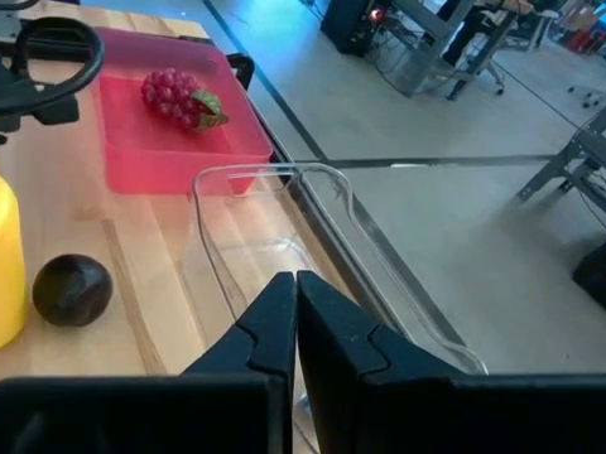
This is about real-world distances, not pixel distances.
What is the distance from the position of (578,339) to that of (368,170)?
1287 millimetres

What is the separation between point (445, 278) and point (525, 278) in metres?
0.56

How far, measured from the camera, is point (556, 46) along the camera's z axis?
5246 mm

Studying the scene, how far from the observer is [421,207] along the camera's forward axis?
7.500ft

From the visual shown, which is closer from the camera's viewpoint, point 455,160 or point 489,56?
point 455,160

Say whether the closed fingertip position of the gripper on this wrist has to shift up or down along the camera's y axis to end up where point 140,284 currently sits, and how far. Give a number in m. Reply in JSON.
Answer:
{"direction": "down", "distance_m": 0.036}

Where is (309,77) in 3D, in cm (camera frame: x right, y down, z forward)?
(4.3, -104.6, 288.2)

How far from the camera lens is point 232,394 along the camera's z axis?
35 mm

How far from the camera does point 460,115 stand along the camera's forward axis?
135.27 inches

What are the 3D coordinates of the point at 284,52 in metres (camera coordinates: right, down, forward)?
(-0.141, -1.295, 3.029)

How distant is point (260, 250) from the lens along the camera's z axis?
1.503 ft

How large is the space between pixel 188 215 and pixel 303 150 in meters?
1.81

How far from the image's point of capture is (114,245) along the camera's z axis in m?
0.38

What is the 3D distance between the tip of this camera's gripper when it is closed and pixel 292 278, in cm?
1.0

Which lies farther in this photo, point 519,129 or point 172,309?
point 519,129

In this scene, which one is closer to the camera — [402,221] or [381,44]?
[402,221]

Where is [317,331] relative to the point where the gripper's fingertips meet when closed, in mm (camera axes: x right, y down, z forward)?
(3, 3, -29)

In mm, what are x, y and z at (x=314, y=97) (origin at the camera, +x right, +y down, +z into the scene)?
(72, -843, 2693)

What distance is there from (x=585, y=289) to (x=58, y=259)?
8.824 feet

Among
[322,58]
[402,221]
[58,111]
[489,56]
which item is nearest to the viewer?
[58,111]

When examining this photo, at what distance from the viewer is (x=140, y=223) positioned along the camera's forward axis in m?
0.41

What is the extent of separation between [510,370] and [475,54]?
9.033ft

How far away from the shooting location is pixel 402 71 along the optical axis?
135.81 inches

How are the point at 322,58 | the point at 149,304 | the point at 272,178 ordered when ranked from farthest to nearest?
the point at 322,58 > the point at 272,178 > the point at 149,304

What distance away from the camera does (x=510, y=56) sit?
493.3 centimetres

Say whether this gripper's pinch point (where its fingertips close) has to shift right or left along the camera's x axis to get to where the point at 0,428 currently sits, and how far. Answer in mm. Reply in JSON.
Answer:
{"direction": "left", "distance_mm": 27}

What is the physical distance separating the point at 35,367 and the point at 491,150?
3.35m
